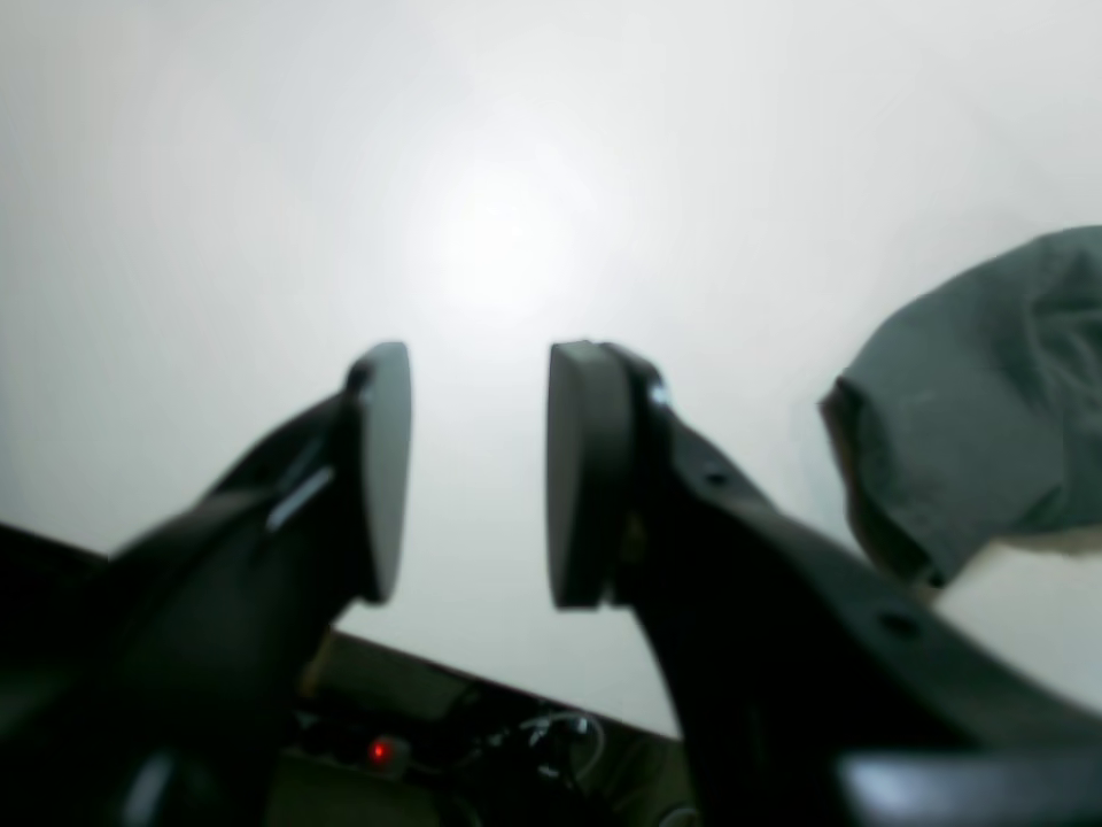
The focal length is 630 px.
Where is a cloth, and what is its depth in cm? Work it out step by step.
Pixel: (1018, 403)
Edges: (995, 258), (1066, 527)
Size in pixels = sqrt((1066 - 995)**2 + (527 - 258)**2) = 278 px
Actual size ~ 12.7 cm
Depth = focal length * actual size / size in pixels = 630 * 12.7 / 278 = 28.8 cm
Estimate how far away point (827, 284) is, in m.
0.291
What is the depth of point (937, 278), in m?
0.304
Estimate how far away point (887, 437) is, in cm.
26.0
